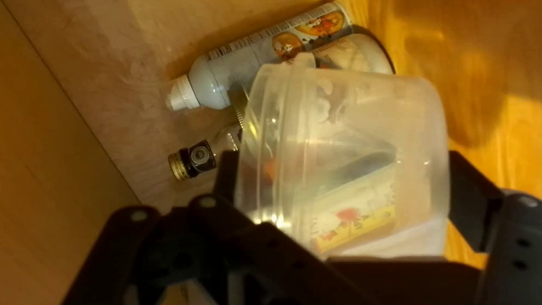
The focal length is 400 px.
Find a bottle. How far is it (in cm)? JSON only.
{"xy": [224, 70], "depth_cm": 36.8}
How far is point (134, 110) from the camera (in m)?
0.43
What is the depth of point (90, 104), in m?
0.41
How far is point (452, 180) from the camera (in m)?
0.14
